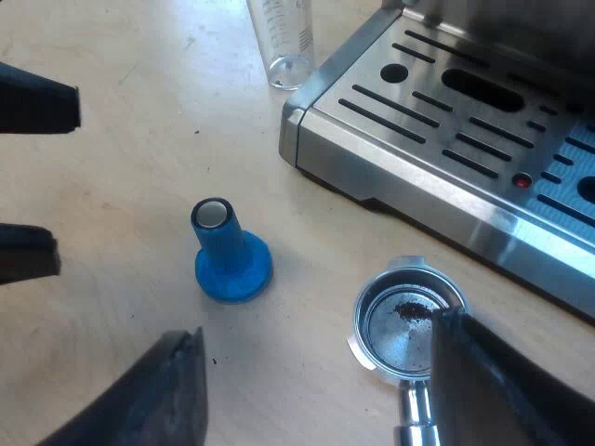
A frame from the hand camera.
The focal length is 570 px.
**Depth check: is point (437,406) in front of point (183,246) from the camera's point of view?**
Yep.

**How far away does the blue tamper located at (228,255) sit from the point where this was shot?**
13.5 in.

**What distance is there between the blue tamper located at (228,255) and point (380,386)?**
4.7 in.

**What's the depth to point (524,283)?**
14.1 in.

